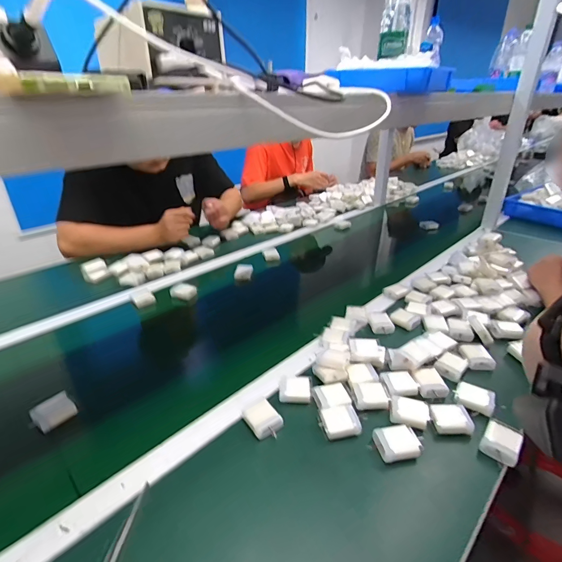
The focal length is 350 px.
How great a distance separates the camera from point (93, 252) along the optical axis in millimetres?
1028

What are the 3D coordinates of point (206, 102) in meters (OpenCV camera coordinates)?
(-0.083, -0.200, 0.397)

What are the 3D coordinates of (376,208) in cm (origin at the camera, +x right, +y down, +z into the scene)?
(39.9, -30.4, 147.4)

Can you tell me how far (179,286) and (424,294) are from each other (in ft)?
1.834

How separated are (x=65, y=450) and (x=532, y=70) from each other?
2948mm

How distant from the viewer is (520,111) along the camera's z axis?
103.1 centimetres

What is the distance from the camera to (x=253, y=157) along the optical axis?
1.647m

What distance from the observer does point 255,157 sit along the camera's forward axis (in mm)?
1651

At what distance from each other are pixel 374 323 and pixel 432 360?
5.11 inches

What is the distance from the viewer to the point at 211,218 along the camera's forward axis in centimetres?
106.9

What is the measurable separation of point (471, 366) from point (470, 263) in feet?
1.192

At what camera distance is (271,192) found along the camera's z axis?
1646 millimetres

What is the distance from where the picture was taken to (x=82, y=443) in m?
2.305

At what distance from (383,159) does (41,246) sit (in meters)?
1.691

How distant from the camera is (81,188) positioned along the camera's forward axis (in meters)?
1.067

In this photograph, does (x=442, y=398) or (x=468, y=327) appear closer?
(x=442, y=398)

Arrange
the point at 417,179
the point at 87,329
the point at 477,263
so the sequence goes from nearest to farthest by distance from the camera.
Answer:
the point at 477,263 → the point at 87,329 → the point at 417,179

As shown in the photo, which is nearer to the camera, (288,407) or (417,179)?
(288,407)

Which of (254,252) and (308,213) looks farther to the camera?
(308,213)

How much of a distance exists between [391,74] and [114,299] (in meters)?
0.713

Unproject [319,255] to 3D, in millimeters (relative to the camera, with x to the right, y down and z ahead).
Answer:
(210, -141, 1934)

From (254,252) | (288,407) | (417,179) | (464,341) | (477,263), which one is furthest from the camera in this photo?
(417,179)

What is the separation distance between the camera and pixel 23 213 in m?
1.612
